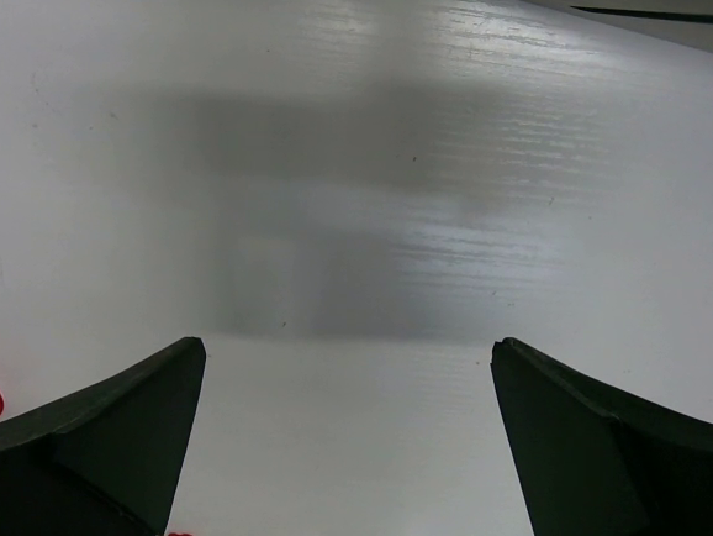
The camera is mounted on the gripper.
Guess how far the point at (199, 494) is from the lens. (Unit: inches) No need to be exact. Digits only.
11
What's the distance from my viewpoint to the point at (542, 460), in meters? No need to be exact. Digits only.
0.11
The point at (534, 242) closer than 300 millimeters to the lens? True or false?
true
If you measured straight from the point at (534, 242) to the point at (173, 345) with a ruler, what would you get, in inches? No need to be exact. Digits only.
5
